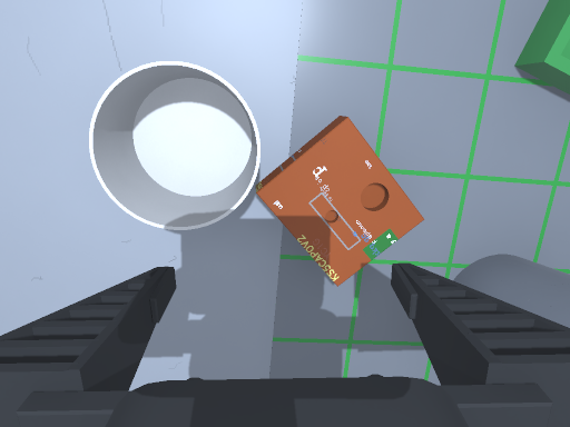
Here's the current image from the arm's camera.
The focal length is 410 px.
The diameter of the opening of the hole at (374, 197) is 14mm.
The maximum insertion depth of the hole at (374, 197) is 6mm.
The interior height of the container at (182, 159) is 48mm.
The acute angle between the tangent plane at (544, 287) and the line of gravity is 8 degrees.
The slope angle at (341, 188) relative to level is 0 degrees.
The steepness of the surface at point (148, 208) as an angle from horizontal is 89 degrees.
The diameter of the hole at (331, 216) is 7mm.
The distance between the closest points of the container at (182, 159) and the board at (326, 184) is 7mm.
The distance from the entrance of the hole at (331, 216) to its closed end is 4mm.
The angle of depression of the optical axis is 74 degrees.
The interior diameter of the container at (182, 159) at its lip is 62mm.
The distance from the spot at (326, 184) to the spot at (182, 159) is 74mm.
